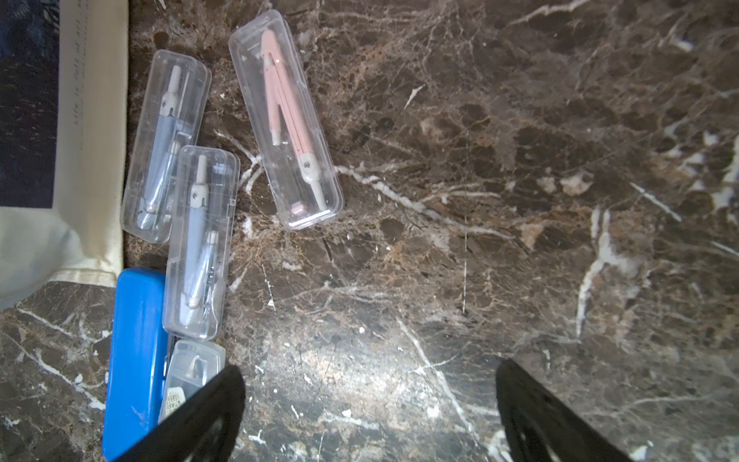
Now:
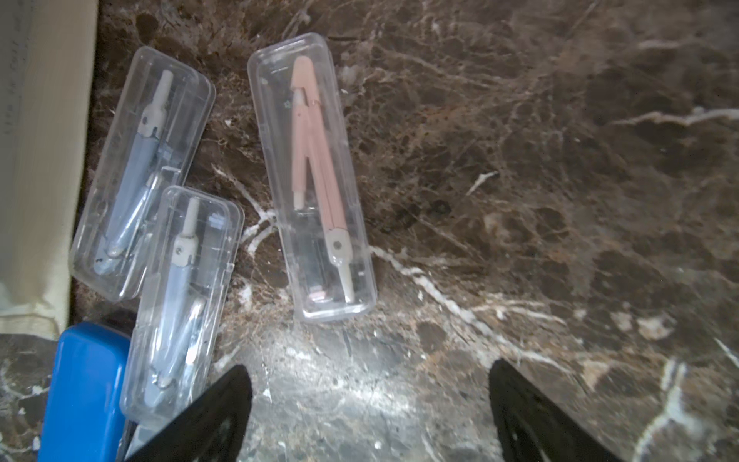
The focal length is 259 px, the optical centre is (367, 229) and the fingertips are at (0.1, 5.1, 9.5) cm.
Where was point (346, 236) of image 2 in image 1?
[313, 157]
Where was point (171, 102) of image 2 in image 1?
[181, 87]
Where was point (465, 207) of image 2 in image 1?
[404, 118]
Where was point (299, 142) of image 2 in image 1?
[271, 94]
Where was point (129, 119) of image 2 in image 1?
[153, 107]
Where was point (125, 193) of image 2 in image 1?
[154, 161]
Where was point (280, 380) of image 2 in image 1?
[280, 290]
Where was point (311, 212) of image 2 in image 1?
[286, 146]
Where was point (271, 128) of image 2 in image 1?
[251, 89]
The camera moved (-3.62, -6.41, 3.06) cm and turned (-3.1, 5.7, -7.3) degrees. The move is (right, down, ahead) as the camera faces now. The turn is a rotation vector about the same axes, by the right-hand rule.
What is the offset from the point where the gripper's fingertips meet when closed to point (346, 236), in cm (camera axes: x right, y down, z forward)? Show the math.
In image 1: (313, 157)
Lens distortion: small
With the camera's turn undone = (313, 157) rotated by (3.1, -5.7, 7.3) degrees = (295, 131)
Shift in y = 131 - 236 = -105 px
Pixels from centre = 131 - 229 = -98 px
Depth = (focal length · move down - pixels from centre · move ahead) / shift = (259 · (-6.41) - (-98) · 3.06) / (-105) = (-1660.19 - (-299.88)) / (-105) = -1360.31 / (-105) = 13.0 cm
Right of the camera = (x - centre x) · depth / focal length = (346 - 367) · 13.0 / 259 = -1.1 cm
Down from the camera = (y - centre y) · depth / focal length = (236 - 229) · 13.0 / 259 = 0.4 cm
Offset = (right, down, depth) - fingertips = (-1.1, 0.4, 13.0) - (0.1, 5.1, 9.5) = (-1.2, -4.7, 3.5) cm
Between the fingers? no
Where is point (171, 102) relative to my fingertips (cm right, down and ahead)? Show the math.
In image 1: (181, 87)
Lens distortion: small
With the camera's turn undone = (181, 87) rotated by (3.1, -5.7, 7.3) degrees = (155, 28)
Shift in y = 28 - 102 = -74 px
Pixels from centre = 28 - 229 = -201 px
Depth = (focal length · move down - pixels from centre · move ahead) / shift = (259 · (-6.41) - (-201) · 3.06) / (-74) = (-1660.19 - (-615.06)) / (-74) = -1045.13 / (-74) = 14.1 cm
Right of the camera ≈ -10.7 cm
Down from the camera ≈ -6.5 cm
Offset = (right, down, depth) - fingertips = (-10.7, -6.5, 14.1) - (0.1, 5.1, 9.5) = (-10.8, -11.6, 4.6) cm
Between the fingers? no
